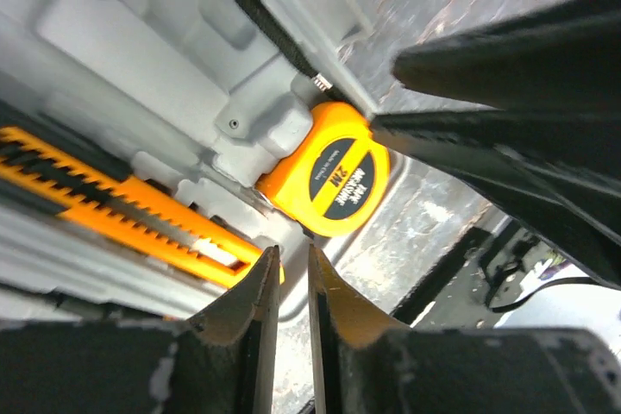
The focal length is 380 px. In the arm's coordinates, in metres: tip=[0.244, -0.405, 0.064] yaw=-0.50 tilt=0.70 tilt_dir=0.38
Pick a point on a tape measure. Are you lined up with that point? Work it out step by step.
Tape measure: at (323, 185)
Going straight down, the gripper lands at: (259, 225)
Error right in the image ≈ 0.028 m
Error up in the image ≈ 0.019 m
Image right, in the arm's axes = (cos(yaw), sin(yaw)) = (cos(-0.50), sin(-0.50)) = (0.878, -0.479)
Image up, in the arm's axes = (-sin(yaw), cos(yaw)) = (0.479, 0.878)
Move = error right × image right + error up × image up = 0.028 × (0.878, -0.479) + 0.019 × (0.479, 0.878) = (0.034, 0.003) m
Goal = tip + move = (0.244, -0.405) + (0.034, 0.003) = (0.278, -0.402) m
Length of the move = √(0.034² + 0.003²) = 0.034 m
Lined up (within 0.02 m)? 0.034 ≥ 0.02, so no
